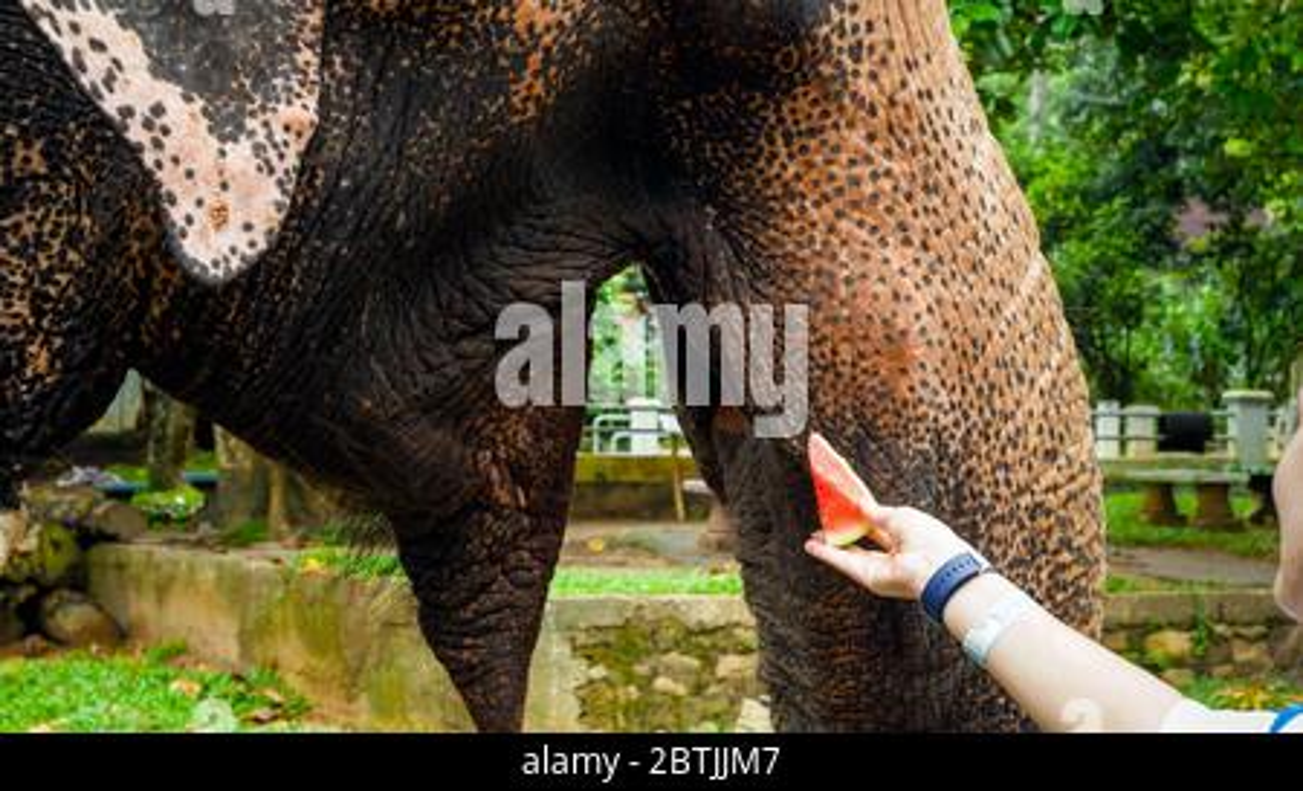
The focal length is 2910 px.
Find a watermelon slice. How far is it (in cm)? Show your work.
Pixel: (841, 496)
Endpoints: (812, 436), (858, 540)
Apparent size = sqrt((858 - 812)**2 + (540 - 436)**2) = 114 px
Real size ~ 12.0 cm
Depth = focal length * real size / apparent size = 2910 * 12.0 / 114 = 306.3 cm
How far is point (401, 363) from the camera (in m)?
3.22
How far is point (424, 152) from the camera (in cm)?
308.8
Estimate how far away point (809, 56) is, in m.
3.11
